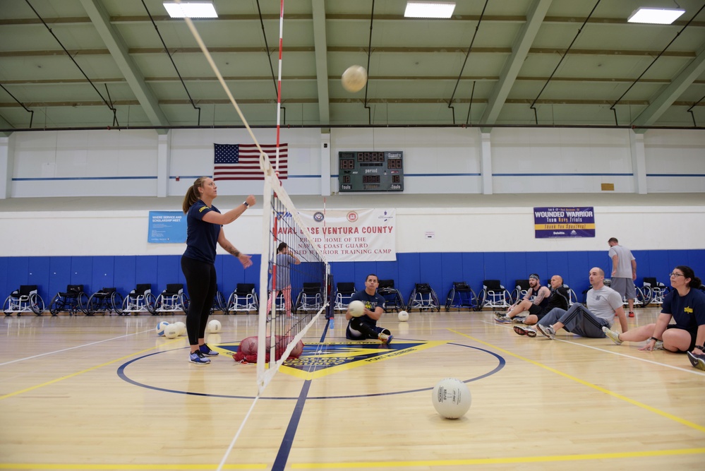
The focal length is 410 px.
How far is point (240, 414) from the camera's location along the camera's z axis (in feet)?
9.12

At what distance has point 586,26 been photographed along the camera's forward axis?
12.0 metres

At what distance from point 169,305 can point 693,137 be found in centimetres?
1941

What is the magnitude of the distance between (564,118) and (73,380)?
53.6ft

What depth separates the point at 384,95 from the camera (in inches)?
554

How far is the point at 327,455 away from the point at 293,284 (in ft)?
26.4

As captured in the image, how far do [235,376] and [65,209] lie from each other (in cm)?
1381

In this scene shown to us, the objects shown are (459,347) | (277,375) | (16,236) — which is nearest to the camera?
(277,375)

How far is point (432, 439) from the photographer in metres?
2.30

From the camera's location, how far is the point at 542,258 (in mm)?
13984

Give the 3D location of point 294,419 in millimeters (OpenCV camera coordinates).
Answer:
(-379, 1203, 2660)

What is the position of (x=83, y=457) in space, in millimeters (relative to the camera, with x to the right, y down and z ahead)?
(-1383, 1139, 2086)

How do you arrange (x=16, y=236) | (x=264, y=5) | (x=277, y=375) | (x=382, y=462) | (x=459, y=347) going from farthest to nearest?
(x=16, y=236) > (x=264, y=5) > (x=459, y=347) > (x=277, y=375) > (x=382, y=462)

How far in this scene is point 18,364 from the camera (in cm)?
461

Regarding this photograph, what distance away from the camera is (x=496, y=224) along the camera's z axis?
14055mm

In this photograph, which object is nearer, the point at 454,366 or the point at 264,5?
the point at 454,366

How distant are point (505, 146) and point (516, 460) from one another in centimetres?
1420

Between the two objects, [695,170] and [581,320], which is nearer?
[581,320]

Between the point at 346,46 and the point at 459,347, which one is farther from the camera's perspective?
the point at 346,46

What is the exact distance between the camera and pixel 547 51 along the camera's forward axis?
12.6m

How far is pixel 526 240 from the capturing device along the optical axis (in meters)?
14.1

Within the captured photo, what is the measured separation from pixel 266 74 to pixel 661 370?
12657 mm

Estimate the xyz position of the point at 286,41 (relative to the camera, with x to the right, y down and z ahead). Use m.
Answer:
(-1.97, -5.75, 12.02)
